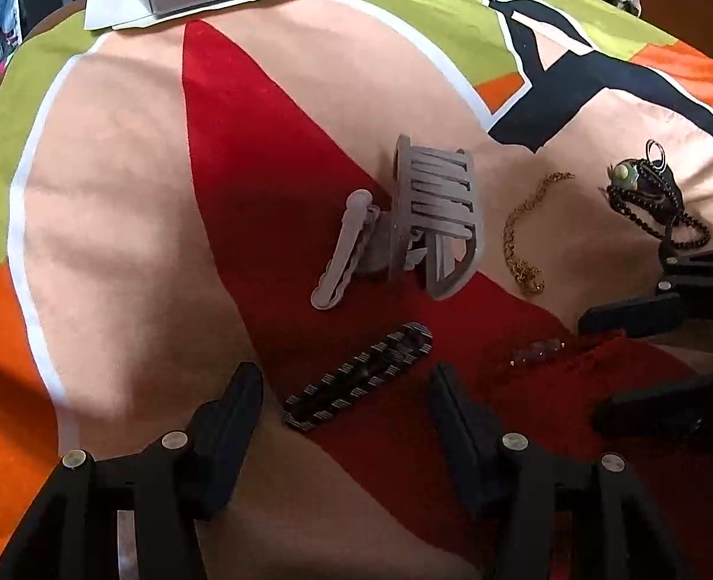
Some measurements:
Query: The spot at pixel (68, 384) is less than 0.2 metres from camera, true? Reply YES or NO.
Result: YES
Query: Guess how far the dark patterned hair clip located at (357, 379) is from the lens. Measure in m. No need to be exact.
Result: 0.12 metres from the camera.
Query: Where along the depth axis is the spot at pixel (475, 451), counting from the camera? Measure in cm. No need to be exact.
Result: Maybe 8 centimetres.
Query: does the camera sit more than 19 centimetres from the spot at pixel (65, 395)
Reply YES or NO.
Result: NO
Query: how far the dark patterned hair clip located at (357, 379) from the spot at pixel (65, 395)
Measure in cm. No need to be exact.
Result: Estimated: 10 centimetres.
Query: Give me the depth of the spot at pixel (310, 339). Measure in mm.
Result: I'd estimate 125 millimetres.
